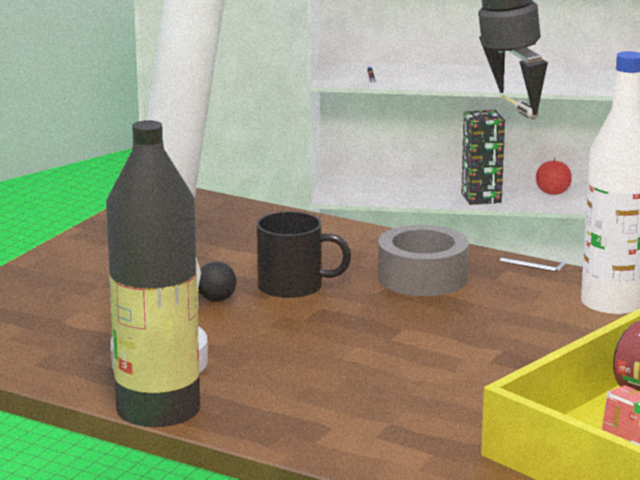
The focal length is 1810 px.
Checking: how far is the ball at (217, 281) from my camera right now?
=> Approximately 2.10 m
Checking: how far is the bottle at (153, 286) from my camera right now?
=> Approximately 1.79 m
Checking: how far is the mug at (294, 254) from my camera right now?
=> Approximately 2.12 m
Checking: how far is the spot at pixel (617, 361) from my camera right now?
=> Approximately 1.83 m
Checking: how far is the spot at pixel (510, 338) from my camera right now?
=> Approximately 2.04 m
Checking: how far is the spot at pixel (489, 6) from my camera right now?
=> Approximately 1.92 m
